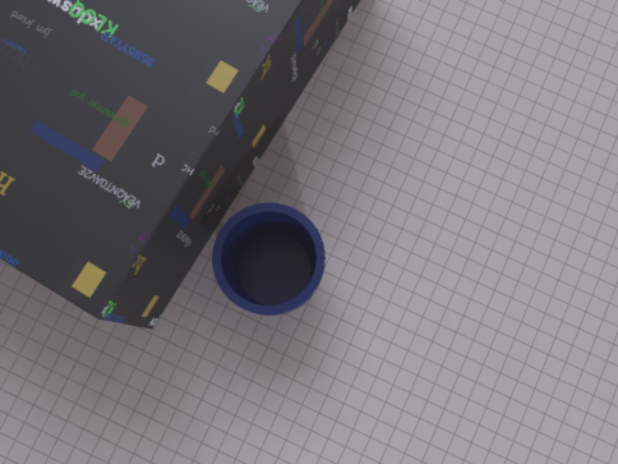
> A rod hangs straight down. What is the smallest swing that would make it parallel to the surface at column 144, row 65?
90°.
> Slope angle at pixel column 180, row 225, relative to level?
90°.
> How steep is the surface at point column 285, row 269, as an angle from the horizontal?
0°.
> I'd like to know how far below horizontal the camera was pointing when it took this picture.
79°.
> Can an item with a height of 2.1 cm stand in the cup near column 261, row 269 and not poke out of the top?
Yes.
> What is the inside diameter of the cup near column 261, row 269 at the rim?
4.2 cm.
